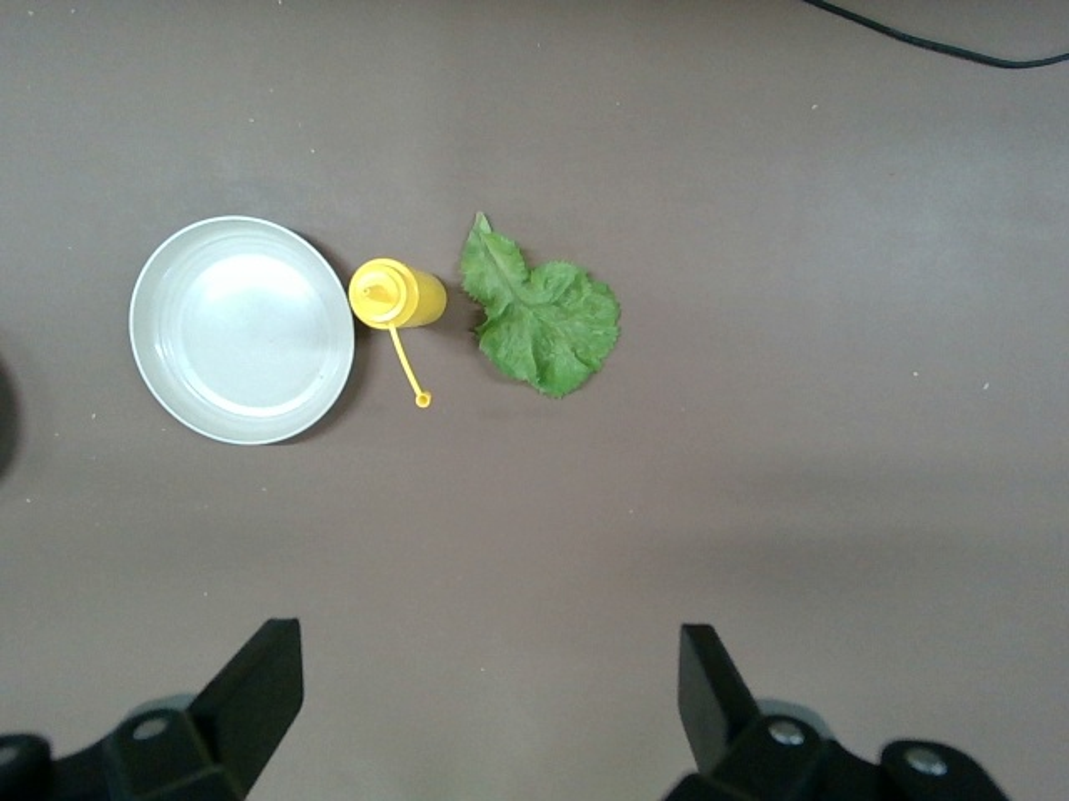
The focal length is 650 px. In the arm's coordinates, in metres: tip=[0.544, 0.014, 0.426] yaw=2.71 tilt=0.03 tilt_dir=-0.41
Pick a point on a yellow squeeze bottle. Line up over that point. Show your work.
Yellow squeeze bottle: pixel (395, 296)
Spot straight below the gripper: (537, 413)
Error right in the picture ≈ -0.090 m
Error up in the picture ≈ 0.100 m
Picture right, in the arm's axes = (cos(yaw), sin(yaw)) = (cos(2.71), sin(2.71)) = (-0.908, 0.418)
Picture up, in the arm's axes = (-sin(yaw), cos(yaw)) = (-0.418, -0.908)
Move = error right × picture right + error up × picture up = -0.090 × (-0.908, 0.418) + 0.100 × (-0.418, -0.908) = (0.040, -0.128) m
Goal = tip + move = (0.544, 0.014) + (0.040, -0.128) = (0.584, -0.114) m
Length of the move = √(0.040² + (-0.128)²) = 0.134 m
Already lined up (within 0.02 m)? 0.134 ≥ 0.02, so no
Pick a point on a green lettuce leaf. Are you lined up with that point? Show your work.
Green lettuce leaf: pixel (552, 329)
Spot straight below the gripper: (537, 413)
Error right in the picture ≈ 0.013 m
Error up in the picture ≈ 0.077 m
Picture right, in the arm's axes = (cos(yaw), sin(yaw)) = (cos(2.71), sin(2.71)) = (-0.908, 0.418)
Picture up, in the arm's axes = (-sin(yaw), cos(yaw)) = (-0.418, -0.908)
Move = error right × picture right + error up × picture up = 0.013 × (-0.908, 0.418) + 0.077 × (-0.418, -0.908) = (-0.044, -0.064) m
Goal = tip + move = (0.544, 0.014) + (-0.044, -0.064) = (0.500, -0.050) m
Length of the move = √((-0.044)² + (-0.064)²) = 0.078 m
Lined up (within 0.02 m)? 0.078 ≥ 0.02, so no
